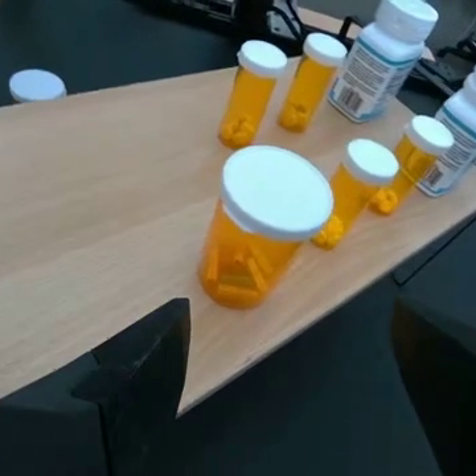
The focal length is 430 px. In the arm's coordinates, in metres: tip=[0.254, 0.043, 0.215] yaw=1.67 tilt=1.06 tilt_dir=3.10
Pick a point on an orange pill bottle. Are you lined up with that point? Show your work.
Orange pill bottle: pixel (274, 205)
Spot straight below the gripper: (223, 411)
Error right in the picture ≈ 0.003 m
Error up in the picture ≈ 0.054 m
Picture right, in the arm's axes = (cos(yaw), sin(yaw)) = (cos(1.67), sin(1.67)) = (-0.099, 0.995)
Picture up, in the arm's axes = (-sin(yaw), cos(yaw)) = (-0.995, -0.099)
Move = error right * picture right + error up * picture up = 0.003 * (-0.099, 0.995) + 0.054 * (-0.995, -0.099) = (-0.054, -0.002) m
New position = tip + move = (0.254, 0.043) + (-0.054, -0.002) = (0.200, 0.041) m
Distance to move = sqrt((-0.054)^2 + (-0.002)^2) = 0.054 m
Lined up (within 0.02 m)? 0.054 >= 0.02, so no
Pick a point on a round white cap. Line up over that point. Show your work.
Round white cap: pixel (262, 58)
Spot straight below the gripper: (223, 411)
Error right in the picture ≈ 0.003 m
Error up in the picture ≈ 0.167 m
Picture right, in the arm's axes = (cos(yaw), sin(yaw)) = (cos(1.67), sin(1.67)) = (-0.099, 0.995)
Picture up, in the arm's axes = (-sin(yaw), cos(yaw)) = (-0.995, -0.099)
Move = error right * picture right + error up * picture up = 0.003 * (-0.099, 0.995) + 0.167 * (-0.995, -0.099) = (-0.166, -0.014) m
New position = tip + move = (0.254, 0.043) + (-0.166, -0.014) = (0.088, 0.029) m
Distance to move = sqrt((-0.166)^2 + (-0.014)^2) = 0.167 m
Lined up to begin with (within 0.02 m)? 0.167 >= 0.02, so no
